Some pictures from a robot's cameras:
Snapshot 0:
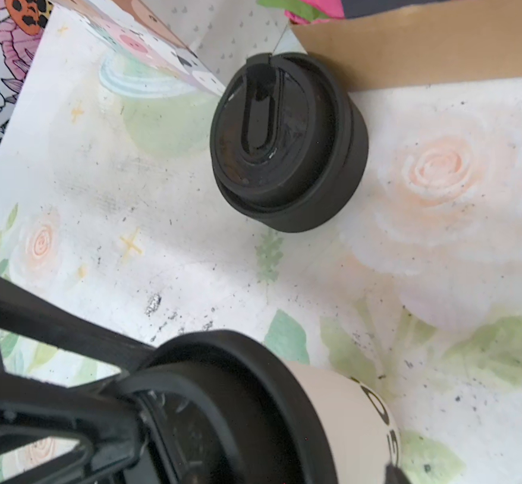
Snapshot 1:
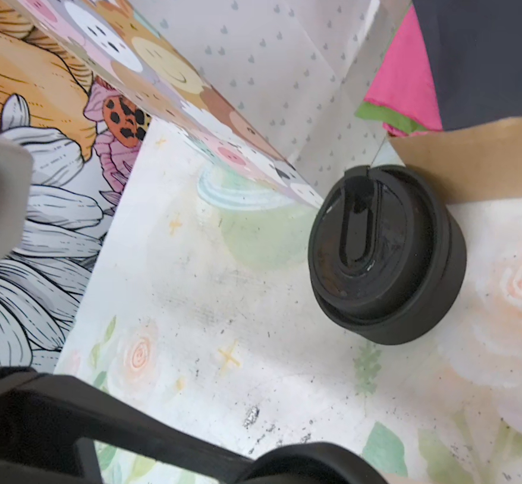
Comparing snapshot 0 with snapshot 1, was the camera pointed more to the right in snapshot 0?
yes
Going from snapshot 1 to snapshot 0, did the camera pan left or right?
right
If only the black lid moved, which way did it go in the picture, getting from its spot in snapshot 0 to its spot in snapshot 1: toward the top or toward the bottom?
toward the bottom
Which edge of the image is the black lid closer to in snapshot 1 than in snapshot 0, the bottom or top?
bottom
